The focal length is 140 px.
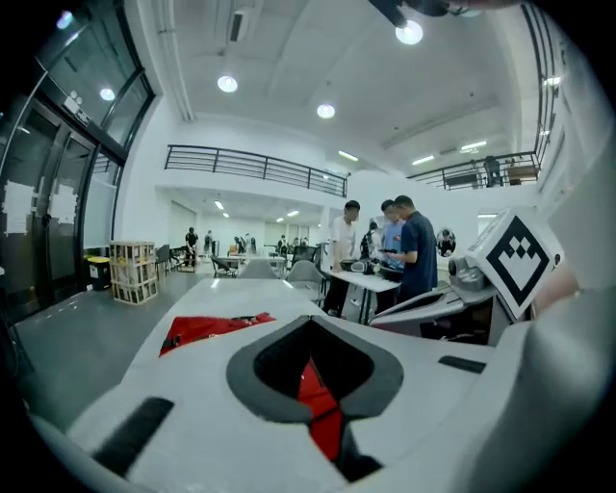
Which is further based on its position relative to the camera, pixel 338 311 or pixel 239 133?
pixel 239 133

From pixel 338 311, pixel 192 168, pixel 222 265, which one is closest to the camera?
pixel 338 311

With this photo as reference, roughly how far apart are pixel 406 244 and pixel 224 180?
14.014ft

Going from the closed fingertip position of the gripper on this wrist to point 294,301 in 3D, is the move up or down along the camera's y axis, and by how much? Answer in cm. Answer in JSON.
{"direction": "down", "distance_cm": 24.3}

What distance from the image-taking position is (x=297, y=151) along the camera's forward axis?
4282 millimetres

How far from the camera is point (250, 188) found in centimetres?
376.0

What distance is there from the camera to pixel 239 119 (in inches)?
133.56

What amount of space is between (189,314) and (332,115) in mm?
5239

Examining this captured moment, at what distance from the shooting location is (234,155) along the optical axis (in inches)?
137.28

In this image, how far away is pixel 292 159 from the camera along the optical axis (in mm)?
4220

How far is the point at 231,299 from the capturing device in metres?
0.65

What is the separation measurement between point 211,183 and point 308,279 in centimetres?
364.8

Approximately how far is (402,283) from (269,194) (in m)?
3.92

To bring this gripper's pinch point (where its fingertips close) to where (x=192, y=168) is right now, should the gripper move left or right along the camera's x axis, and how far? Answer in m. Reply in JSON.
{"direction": "left", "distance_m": 3.141}

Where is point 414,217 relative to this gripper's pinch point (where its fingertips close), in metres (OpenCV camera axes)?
(0.877, -0.292, 0.937)

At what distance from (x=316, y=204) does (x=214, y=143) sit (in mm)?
3624

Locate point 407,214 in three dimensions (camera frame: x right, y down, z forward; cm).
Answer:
(87.9, -27.8, 112.8)

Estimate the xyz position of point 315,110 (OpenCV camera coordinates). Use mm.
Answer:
(206, -4011, 3378)

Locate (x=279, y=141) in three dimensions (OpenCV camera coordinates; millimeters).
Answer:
(-909, -3326, 3996)

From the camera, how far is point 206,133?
3.07 metres

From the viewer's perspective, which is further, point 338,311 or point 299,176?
point 299,176

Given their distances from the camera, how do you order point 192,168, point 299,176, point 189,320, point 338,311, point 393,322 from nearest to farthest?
point 393,322
point 189,320
point 338,311
point 192,168
point 299,176

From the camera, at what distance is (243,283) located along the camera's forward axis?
36.96 inches

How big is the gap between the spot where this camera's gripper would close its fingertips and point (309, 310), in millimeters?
590

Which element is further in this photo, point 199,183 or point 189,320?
point 199,183

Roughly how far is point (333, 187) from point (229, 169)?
3401mm

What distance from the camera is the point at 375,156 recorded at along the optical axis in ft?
16.48
